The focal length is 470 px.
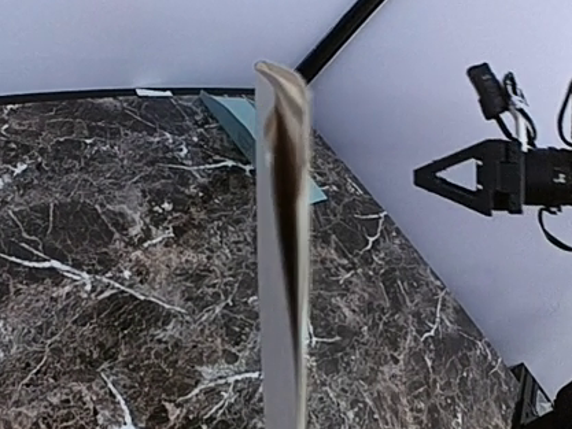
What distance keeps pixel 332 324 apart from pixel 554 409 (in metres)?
0.40

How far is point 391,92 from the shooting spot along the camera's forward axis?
0.86m

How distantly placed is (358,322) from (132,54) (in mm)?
441

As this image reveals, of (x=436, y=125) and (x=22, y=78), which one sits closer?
(x=22, y=78)

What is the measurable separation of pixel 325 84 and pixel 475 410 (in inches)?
26.03

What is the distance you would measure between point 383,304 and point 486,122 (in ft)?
1.30

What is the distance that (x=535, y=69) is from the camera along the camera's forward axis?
0.71 metres

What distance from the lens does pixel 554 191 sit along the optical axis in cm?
38.7

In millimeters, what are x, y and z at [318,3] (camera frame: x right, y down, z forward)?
(56, -364, 756)

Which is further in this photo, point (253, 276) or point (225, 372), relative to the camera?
point (253, 276)

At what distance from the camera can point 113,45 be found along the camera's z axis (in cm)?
51.6

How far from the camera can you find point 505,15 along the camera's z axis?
2.365ft

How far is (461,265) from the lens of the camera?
0.85 meters

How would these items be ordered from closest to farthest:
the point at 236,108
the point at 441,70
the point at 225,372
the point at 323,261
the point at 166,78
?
the point at 225,372
the point at 323,261
the point at 166,78
the point at 236,108
the point at 441,70

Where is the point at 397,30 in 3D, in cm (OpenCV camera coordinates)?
(20.9, -34.8, 83.0)

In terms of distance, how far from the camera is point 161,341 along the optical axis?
0.37 metres

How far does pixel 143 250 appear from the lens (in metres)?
0.42

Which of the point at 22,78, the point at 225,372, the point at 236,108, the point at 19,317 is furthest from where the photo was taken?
the point at 236,108

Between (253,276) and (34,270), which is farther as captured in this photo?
(253,276)

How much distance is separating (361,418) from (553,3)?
0.73 metres

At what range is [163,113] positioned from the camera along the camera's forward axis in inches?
23.18

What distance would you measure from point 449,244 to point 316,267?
38.3 cm

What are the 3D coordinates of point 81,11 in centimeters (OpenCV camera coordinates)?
(-21.6, -21.8, 43.8)
